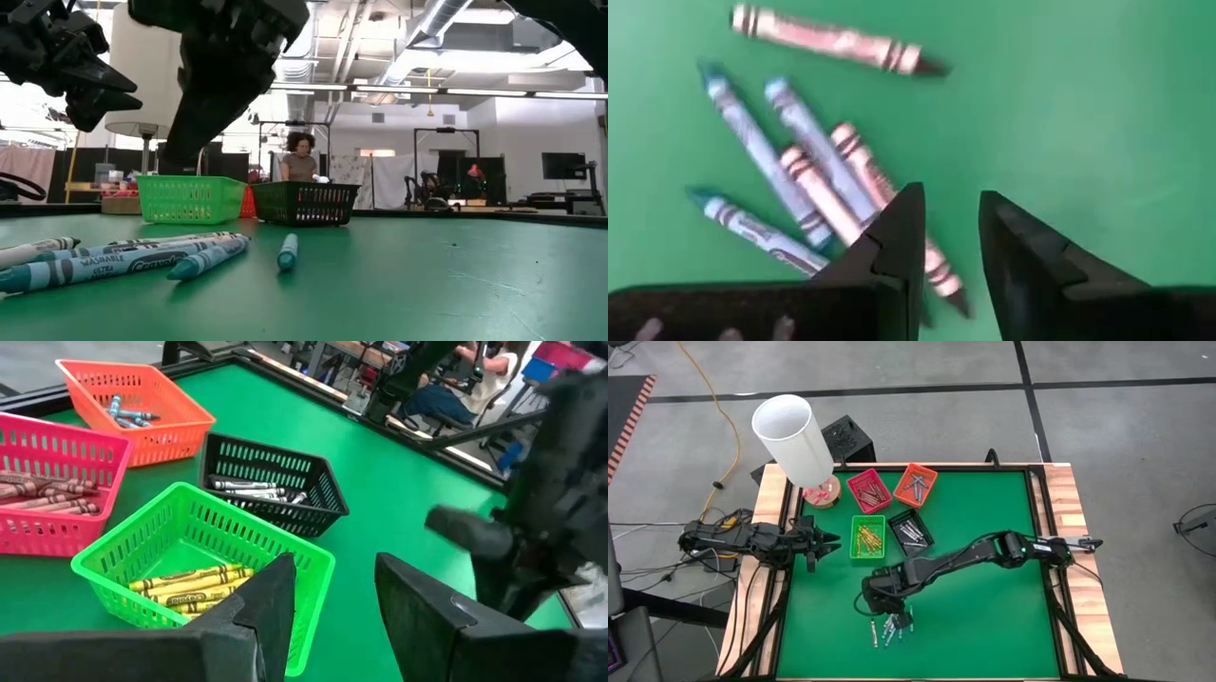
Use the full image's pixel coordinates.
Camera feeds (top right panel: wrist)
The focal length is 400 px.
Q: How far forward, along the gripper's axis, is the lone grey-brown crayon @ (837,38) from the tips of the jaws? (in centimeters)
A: 6.7 centimeters.
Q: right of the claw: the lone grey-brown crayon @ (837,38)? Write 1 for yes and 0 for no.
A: 0
